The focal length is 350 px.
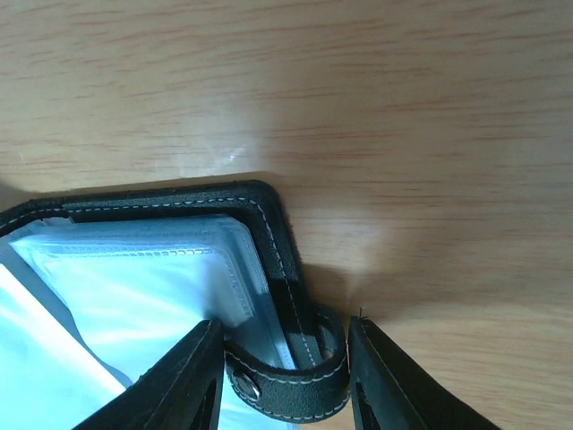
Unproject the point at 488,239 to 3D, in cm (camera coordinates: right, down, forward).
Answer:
(4.3, 0.6, 7.3)

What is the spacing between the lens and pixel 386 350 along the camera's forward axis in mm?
72

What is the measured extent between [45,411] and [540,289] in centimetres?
18.9

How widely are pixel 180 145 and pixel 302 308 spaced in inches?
2.00

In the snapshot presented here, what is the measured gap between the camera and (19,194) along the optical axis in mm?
97

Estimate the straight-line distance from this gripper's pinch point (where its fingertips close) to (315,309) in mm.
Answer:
11

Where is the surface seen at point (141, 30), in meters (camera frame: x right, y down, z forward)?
(-0.025, -0.032, 0.061)

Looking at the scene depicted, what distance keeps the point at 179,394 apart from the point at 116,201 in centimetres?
4.8

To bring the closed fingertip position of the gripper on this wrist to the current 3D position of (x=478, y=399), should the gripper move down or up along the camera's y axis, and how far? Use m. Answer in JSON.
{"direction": "down", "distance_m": 0.026}

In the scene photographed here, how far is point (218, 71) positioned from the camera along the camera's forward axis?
63 mm

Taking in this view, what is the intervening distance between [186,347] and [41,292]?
63mm

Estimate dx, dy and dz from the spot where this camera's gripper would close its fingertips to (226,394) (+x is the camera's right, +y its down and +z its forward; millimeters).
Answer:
(-20, 27, 22)

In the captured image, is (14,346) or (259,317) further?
(14,346)

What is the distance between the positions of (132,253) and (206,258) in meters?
0.02

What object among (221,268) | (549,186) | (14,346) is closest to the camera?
(549,186)

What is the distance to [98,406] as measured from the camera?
146 mm

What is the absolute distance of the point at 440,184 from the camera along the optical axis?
67 mm

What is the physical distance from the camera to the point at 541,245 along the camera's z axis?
71 mm

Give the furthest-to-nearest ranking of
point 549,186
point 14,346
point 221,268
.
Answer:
point 14,346, point 221,268, point 549,186

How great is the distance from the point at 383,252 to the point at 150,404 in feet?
0.18

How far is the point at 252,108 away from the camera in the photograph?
0.07 meters

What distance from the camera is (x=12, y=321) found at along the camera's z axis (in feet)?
0.39

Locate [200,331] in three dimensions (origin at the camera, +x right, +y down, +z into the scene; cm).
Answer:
(-2.0, 2.8, 8.3)

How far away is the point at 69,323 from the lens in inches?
4.57

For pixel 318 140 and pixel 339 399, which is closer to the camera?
pixel 318 140

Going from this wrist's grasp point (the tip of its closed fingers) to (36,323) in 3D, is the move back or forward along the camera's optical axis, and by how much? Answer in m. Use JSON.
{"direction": "forward", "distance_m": 0.024}
